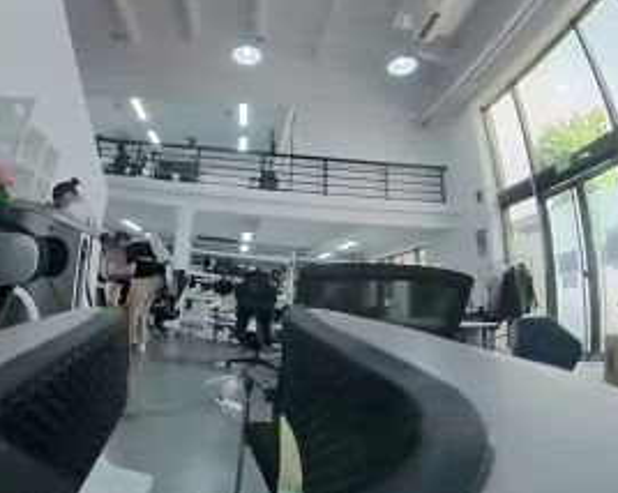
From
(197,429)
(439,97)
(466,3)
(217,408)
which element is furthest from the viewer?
(439,97)

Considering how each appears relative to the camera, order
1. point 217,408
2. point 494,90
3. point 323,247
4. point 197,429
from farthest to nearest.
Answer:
point 323,247 > point 494,90 > point 217,408 > point 197,429

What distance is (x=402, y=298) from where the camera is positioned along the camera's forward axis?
0.929m

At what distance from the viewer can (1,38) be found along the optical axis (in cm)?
151.2

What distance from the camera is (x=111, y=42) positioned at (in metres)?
5.690

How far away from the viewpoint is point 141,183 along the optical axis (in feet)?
20.609

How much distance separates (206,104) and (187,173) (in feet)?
4.794

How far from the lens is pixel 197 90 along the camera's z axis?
20.203ft

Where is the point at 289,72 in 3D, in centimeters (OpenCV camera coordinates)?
(-26.9, -353.6, 665.2)

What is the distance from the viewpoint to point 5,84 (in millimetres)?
1730

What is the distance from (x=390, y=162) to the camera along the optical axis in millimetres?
7194

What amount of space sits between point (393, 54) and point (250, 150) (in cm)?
352.1

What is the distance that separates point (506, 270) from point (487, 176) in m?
1.821

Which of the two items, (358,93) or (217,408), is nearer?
(217,408)

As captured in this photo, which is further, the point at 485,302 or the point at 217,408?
the point at 485,302

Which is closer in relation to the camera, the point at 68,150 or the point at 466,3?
the point at 68,150

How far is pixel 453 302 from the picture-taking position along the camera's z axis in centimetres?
98.2

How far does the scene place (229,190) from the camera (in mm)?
6586

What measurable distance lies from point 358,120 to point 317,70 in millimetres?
1383

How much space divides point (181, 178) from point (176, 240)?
49.32 inches

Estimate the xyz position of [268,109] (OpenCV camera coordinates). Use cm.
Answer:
(-73.3, -273.7, 668.8)

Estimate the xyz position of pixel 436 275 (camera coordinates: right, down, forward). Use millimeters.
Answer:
(321, 79, 927)

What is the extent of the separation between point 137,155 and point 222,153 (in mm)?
1824
